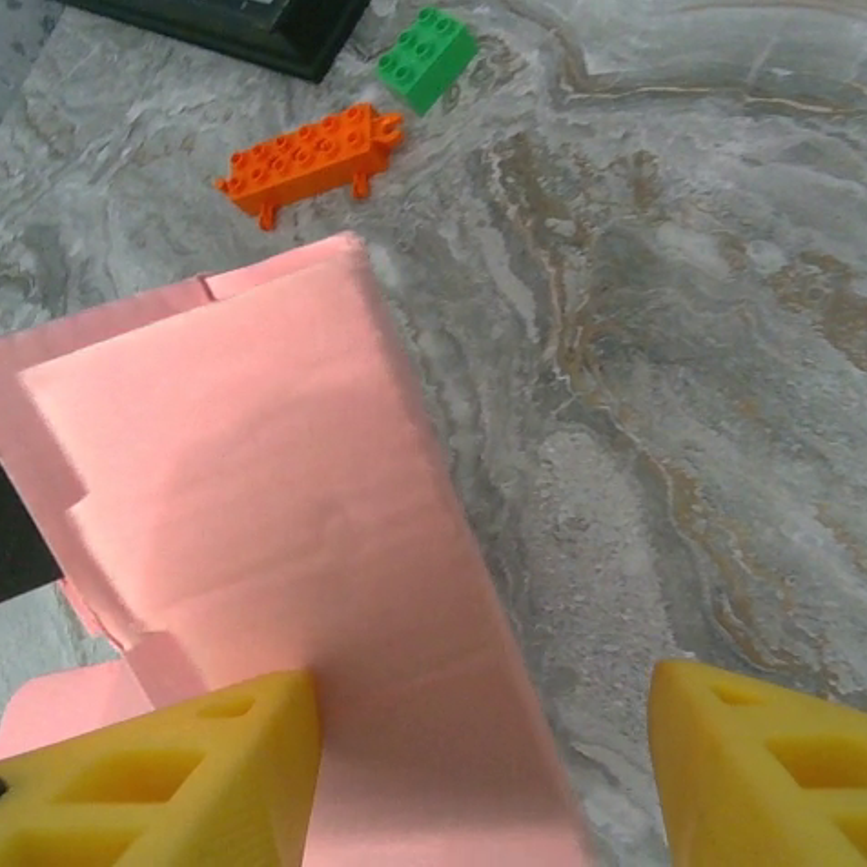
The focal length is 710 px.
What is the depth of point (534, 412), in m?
0.317
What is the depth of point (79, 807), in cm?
6.1
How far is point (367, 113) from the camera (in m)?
0.380
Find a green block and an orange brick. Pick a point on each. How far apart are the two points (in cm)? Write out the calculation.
Green block: pixel (430, 55), depth ≈ 37.2 cm
Orange brick: pixel (346, 148), depth ≈ 38.1 cm
Offset in the image plane ≈ 6.5 cm
Depth offset = 38.1 − 37.2 = 0.9 cm
Distance = √(offset in the image plane² + depth offset²) = √(6.5² + 0.9²) = 6.6 cm
